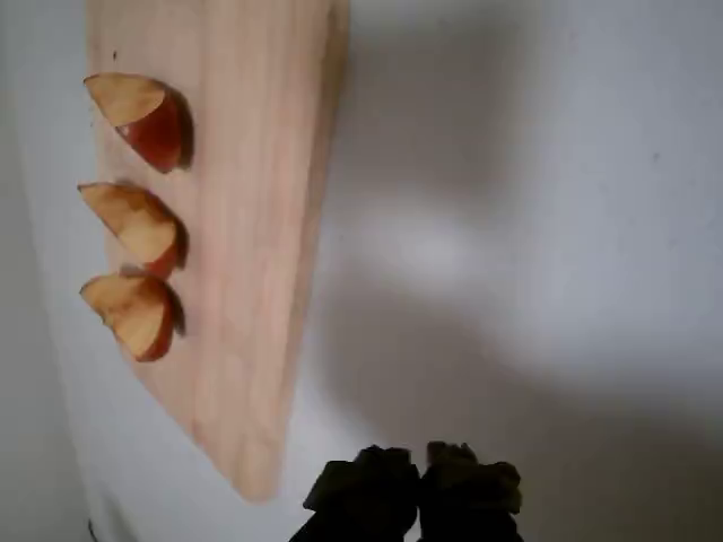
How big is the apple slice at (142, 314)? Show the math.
True size ≈ 3.8 cm
Endpoints: (109, 274), (168, 345)
Size in pixels = √((168 - 109)² + (345 - 274)²) = 92 px
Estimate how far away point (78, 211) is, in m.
0.225
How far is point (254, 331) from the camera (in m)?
0.131
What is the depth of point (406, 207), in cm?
9.1
